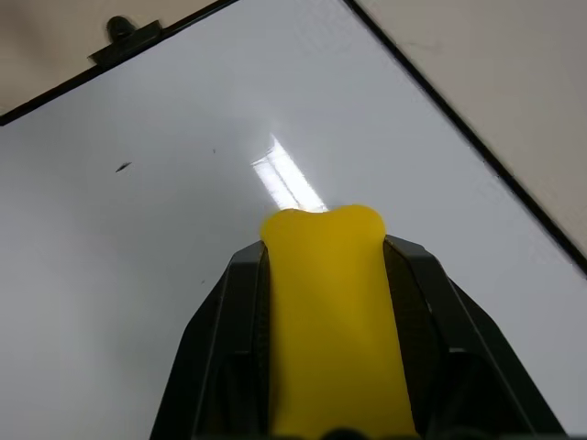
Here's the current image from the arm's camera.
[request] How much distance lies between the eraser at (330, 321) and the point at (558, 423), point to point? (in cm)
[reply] 4.4 cm
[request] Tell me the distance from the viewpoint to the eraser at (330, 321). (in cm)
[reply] 8.4 cm
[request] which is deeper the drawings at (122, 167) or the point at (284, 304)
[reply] the drawings at (122, 167)
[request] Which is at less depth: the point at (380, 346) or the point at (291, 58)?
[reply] the point at (380, 346)
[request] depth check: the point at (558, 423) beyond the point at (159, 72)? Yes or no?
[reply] no
